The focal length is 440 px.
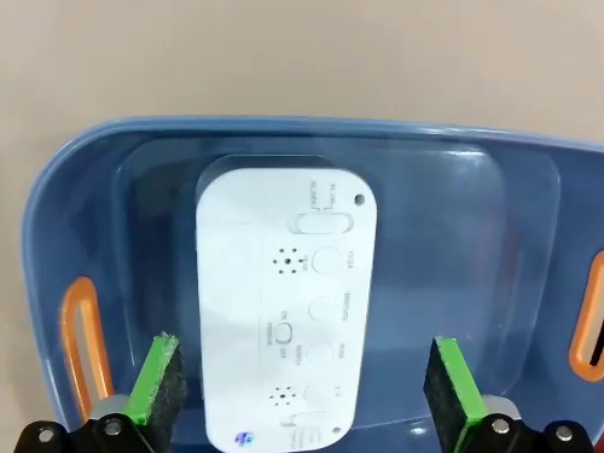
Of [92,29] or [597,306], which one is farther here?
[597,306]

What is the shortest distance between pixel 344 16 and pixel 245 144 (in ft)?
0.273

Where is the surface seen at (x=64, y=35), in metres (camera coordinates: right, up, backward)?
(-0.116, 0.095, -0.179)

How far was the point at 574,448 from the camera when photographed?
77 mm

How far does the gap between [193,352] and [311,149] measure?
4.86 inches

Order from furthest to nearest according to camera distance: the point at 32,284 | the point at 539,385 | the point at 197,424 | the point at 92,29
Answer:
the point at 539,385 → the point at 197,424 → the point at 92,29 → the point at 32,284

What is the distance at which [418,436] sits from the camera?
252 mm

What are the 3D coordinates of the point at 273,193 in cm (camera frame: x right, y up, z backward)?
(-1.0, 1.2, -15.8)

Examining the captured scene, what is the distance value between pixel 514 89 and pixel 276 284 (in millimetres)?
184

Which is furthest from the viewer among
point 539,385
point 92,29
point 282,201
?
point 539,385

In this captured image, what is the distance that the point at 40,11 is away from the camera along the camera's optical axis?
17.3 centimetres

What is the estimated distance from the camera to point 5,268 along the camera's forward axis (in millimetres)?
201

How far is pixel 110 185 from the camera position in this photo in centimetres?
19.0

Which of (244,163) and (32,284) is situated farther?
(244,163)

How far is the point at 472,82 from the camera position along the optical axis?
0.742 feet

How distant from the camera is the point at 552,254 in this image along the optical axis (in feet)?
0.827

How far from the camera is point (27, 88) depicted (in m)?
0.182

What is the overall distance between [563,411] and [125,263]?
0.281 metres

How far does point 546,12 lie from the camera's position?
0.735 feet

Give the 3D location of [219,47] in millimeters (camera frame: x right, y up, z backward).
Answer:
(-39, 87, -197)

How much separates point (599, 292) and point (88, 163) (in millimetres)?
269

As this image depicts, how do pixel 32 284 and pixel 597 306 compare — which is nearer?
pixel 32 284

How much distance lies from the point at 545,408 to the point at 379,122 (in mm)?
241
